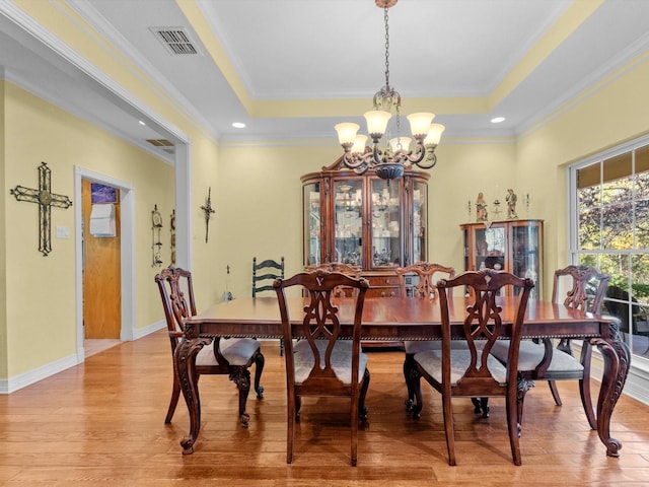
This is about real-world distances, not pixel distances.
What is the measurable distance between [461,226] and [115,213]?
4.30 m

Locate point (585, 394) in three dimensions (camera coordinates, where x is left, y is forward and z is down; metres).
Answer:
(-1.57, 2.22, 0.90)

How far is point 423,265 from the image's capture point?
10.2 feet

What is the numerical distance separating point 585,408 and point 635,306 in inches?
50.3

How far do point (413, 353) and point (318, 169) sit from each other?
2.87m

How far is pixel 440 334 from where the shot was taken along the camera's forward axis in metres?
1.92

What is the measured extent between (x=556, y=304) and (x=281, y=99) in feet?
10.7

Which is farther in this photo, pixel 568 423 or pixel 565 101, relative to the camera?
pixel 565 101

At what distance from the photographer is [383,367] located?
3.39 metres

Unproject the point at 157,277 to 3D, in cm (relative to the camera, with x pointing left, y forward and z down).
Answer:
(100, 221, 20)

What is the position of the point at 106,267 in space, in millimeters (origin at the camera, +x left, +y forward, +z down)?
(2741, 4664, 300)

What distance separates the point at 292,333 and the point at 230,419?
0.93m

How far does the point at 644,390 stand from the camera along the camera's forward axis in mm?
2660

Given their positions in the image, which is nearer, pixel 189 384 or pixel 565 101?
pixel 189 384

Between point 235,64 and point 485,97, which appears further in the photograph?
point 485,97

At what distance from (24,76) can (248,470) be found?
3410 mm

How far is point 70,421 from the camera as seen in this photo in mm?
2381

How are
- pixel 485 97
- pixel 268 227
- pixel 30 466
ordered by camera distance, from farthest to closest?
pixel 268 227
pixel 485 97
pixel 30 466

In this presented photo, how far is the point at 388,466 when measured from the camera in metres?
1.87

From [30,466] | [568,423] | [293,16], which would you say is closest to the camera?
[30,466]

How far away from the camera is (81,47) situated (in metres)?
2.32

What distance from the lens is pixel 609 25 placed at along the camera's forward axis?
97.0 inches

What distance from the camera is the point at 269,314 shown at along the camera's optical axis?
221 cm
